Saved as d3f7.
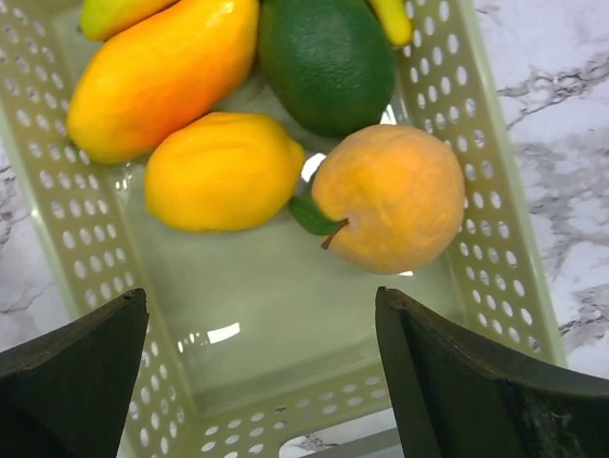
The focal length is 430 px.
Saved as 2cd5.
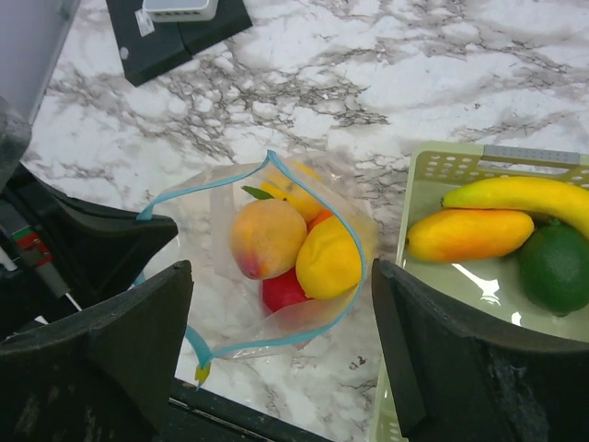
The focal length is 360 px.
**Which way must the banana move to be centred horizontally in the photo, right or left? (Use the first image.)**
Left

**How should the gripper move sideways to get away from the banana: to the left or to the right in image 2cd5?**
Left

